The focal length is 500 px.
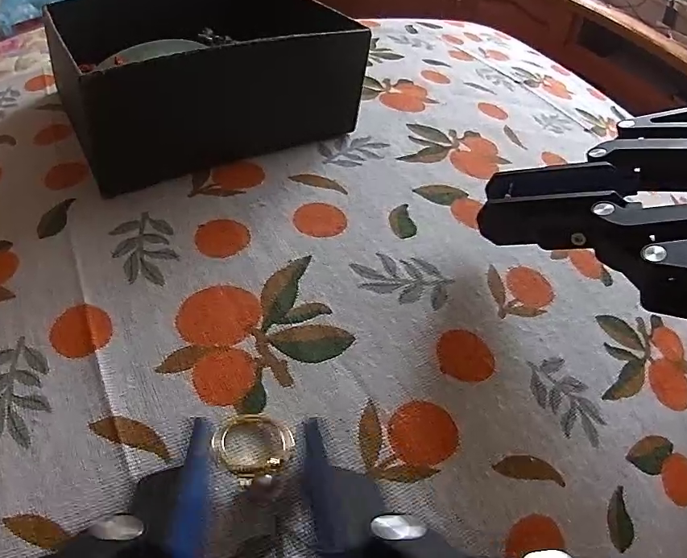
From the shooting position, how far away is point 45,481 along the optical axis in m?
0.105

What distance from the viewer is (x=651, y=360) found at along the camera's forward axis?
6.88 inches

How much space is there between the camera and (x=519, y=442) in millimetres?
140

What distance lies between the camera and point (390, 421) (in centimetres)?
13.8

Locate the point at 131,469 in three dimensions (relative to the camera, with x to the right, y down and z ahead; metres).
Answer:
(-0.054, 0.050, 0.114)

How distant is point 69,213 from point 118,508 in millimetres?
121

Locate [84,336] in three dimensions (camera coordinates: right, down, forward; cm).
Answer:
(-8.0, 1.8, 13.8)

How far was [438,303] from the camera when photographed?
173mm

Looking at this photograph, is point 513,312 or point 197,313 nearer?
point 197,313

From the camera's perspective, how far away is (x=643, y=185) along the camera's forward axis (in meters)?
0.170

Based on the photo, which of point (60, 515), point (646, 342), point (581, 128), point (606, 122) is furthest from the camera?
point (606, 122)

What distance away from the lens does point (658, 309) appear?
0.409 feet

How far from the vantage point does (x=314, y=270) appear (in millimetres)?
173

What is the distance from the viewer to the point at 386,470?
0.128 m

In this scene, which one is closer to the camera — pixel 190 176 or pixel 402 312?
pixel 402 312

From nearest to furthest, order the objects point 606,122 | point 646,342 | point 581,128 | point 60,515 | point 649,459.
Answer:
point 60,515
point 649,459
point 646,342
point 581,128
point 606,122

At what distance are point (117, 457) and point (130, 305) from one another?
0.053 metres

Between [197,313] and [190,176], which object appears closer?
[197,313]

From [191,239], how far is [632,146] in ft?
0.573

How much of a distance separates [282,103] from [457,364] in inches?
5.01

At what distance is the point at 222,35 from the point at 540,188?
214 millimetres

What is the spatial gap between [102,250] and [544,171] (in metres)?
0.167

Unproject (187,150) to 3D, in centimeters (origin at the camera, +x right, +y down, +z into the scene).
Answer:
(-6.2, -5.3, 19.0)
